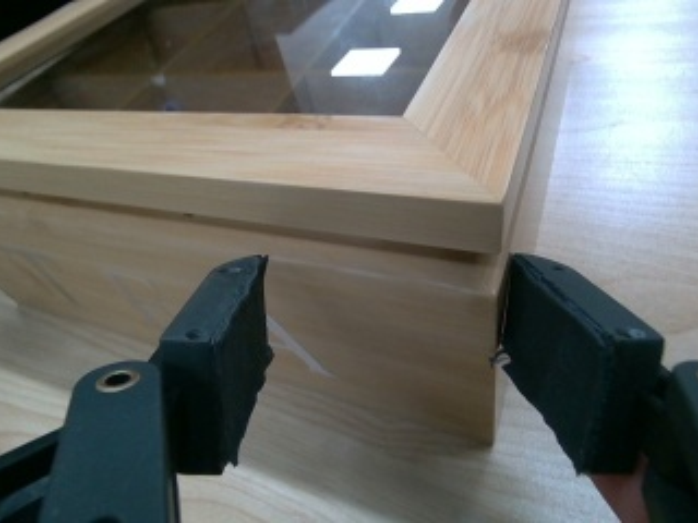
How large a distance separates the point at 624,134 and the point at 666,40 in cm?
9.0

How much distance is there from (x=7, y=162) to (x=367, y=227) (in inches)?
3.61

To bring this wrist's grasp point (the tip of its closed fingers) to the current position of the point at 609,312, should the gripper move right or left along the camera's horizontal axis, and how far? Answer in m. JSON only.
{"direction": "right", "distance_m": 0.030}

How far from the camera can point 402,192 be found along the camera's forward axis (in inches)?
2.81

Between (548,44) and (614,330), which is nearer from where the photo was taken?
(614,330)

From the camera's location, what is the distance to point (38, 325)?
22.0cm

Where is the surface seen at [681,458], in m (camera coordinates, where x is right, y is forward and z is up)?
(0.043, 0.061, -0.025)

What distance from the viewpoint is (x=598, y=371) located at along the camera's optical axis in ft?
0.219

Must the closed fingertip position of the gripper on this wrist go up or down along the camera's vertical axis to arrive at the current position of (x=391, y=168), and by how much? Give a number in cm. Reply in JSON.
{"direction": "up", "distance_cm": 2.1}

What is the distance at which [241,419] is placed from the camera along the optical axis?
74 millimetres

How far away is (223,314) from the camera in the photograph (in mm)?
71

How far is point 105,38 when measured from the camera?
0.756 ft

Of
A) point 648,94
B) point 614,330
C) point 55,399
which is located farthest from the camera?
point 648,94

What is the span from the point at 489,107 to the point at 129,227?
0.281 feet

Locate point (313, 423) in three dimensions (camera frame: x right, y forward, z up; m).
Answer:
(-0.012, 0.158, -0.054)

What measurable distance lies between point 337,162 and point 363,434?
0.336ft

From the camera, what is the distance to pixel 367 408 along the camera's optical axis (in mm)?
157

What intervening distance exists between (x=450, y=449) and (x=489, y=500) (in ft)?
0.056

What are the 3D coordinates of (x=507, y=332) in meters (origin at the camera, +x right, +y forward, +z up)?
(0.030, 0.091, -0.014)

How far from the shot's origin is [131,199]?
9.7 cm

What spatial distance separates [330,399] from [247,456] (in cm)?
3.3

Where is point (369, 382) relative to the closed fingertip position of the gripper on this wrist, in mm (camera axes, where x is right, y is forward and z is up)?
(-3, 20, -27)

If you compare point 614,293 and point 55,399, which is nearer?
point 614,293

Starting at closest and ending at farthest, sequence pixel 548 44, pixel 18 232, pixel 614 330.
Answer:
pixel 614 330
pixel 548 44
pixel 18 232

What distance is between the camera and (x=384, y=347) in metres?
0.105

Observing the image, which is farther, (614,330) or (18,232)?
(18,232)

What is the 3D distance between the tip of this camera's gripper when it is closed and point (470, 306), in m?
0.032
